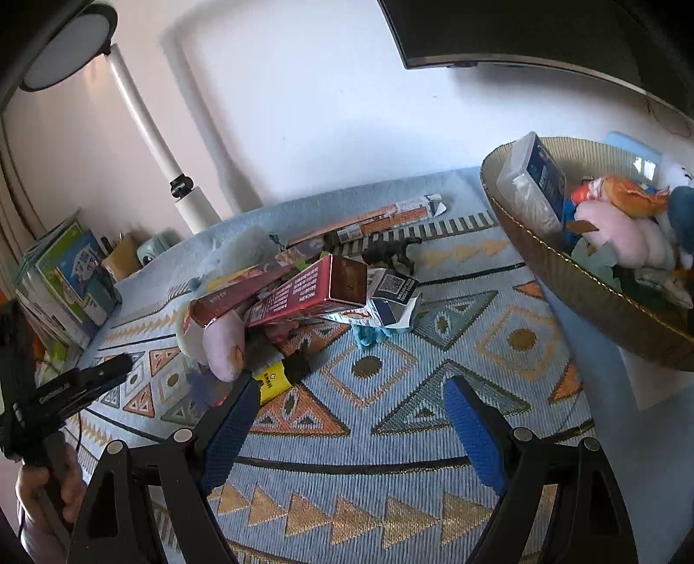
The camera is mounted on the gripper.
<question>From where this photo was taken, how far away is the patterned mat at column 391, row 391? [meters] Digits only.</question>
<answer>0.149</answer>
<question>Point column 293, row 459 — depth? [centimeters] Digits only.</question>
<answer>13.6</answer>
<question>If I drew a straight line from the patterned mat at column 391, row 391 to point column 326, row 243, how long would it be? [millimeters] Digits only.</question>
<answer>171</answer>
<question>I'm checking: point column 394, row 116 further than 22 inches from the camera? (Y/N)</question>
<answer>N</answer>
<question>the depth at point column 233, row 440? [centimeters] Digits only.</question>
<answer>7.6</answer>
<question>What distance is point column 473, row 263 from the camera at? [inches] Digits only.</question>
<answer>7.7</answer>
